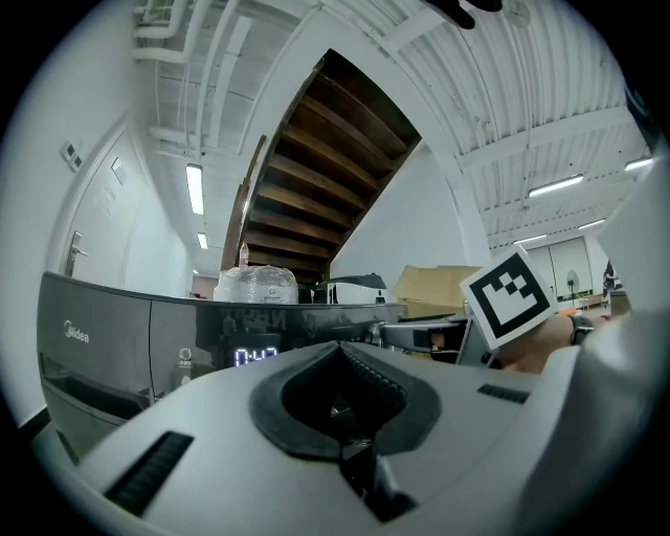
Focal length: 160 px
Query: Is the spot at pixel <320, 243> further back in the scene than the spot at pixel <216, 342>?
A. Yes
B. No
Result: A. Yes
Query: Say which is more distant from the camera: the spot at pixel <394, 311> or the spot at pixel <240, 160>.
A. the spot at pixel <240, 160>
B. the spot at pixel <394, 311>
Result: A. the spot at pixel <240, 160>
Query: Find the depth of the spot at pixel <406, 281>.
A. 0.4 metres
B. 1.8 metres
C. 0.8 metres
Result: C. 0.8 metres
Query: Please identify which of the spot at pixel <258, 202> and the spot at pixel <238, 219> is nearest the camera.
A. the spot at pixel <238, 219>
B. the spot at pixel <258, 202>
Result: B. the spot at pixel <258, 202>
